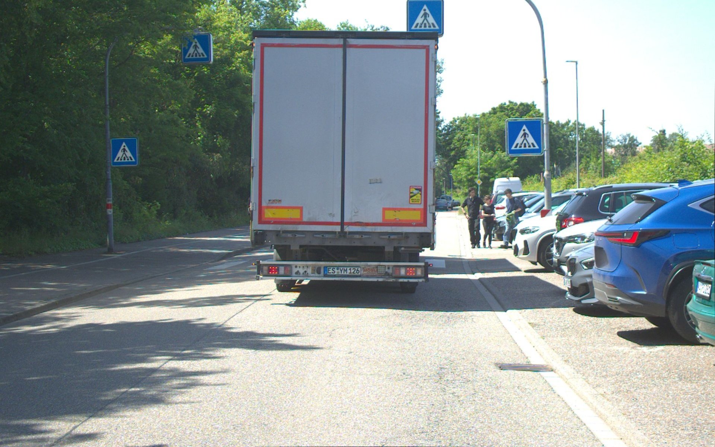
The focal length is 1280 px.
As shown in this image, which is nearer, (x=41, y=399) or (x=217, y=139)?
(x=41, y=399)

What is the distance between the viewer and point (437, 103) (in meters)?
17.2

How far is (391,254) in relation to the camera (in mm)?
18711

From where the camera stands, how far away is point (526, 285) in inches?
871

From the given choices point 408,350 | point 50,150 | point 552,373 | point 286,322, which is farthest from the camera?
point 50,150

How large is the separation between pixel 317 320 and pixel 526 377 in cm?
495

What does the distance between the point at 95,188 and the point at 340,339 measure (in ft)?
93.0

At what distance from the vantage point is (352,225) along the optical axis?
17.2 metres

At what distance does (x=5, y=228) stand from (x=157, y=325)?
1973 centimetres

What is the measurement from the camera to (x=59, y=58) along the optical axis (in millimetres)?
36193

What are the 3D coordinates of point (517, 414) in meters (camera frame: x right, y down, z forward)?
(1.16, 1.39, 9.17)

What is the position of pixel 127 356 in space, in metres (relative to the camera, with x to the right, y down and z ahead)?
(-2.20, 1.32, 12.28)

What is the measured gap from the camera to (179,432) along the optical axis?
820cm

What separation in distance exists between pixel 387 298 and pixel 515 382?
8.31 meters

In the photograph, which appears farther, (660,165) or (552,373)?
(660,165)

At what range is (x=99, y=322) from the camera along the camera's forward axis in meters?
16.4

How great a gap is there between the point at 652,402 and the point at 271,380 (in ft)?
10.1

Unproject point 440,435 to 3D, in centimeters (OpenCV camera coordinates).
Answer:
(56, 139, 828)

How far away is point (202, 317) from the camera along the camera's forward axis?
16.3m

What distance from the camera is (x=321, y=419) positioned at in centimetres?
887

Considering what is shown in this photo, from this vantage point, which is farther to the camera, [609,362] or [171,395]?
[609,362]

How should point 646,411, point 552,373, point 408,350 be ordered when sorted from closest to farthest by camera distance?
1. point 646,411
2. point 552,373
3. point 408,350

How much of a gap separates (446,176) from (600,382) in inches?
266
